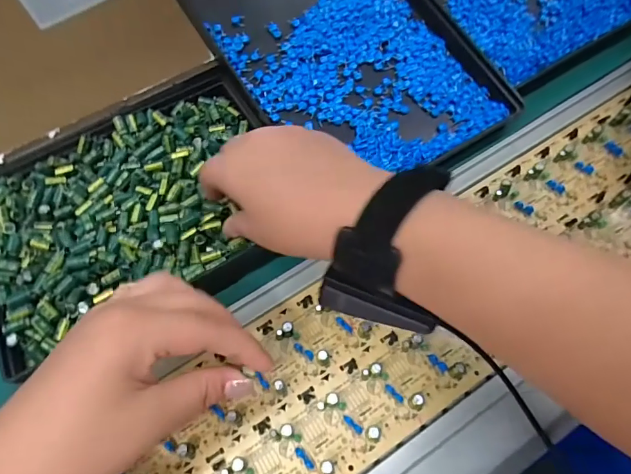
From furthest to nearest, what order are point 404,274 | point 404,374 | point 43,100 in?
1. point 43,100
2. point 404,374
3. point 404,274

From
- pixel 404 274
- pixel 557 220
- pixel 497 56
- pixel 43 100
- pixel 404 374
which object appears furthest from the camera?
pixel 43 100

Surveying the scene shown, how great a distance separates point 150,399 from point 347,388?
0.143 m

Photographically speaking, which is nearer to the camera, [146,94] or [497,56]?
[146,94]

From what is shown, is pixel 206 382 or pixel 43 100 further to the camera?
pixel 43 100

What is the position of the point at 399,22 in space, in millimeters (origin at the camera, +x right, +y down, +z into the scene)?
(76, -195, 393)

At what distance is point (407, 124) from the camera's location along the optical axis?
14.33 inches

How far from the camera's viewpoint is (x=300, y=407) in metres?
0.286

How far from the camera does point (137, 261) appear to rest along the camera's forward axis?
294mm

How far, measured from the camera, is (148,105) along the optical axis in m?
0.354

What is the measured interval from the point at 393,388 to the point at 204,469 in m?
0.132

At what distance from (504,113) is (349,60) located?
0.139 meters

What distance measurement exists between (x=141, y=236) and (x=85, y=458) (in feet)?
0.541

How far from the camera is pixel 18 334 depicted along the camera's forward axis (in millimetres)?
268

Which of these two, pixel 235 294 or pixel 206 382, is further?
pixel 235 294

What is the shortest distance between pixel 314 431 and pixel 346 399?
2.9cm

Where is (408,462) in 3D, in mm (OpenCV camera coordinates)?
(56, 137, 264)

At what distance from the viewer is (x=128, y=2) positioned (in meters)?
0.551

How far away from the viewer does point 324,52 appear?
0.376 meters

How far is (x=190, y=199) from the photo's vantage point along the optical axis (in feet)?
1.066

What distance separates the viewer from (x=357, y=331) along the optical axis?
12.19 inches

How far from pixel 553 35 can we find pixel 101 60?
529 millimetres

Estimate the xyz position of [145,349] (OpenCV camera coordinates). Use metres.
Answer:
(-0.075, 0.050, 0.187)
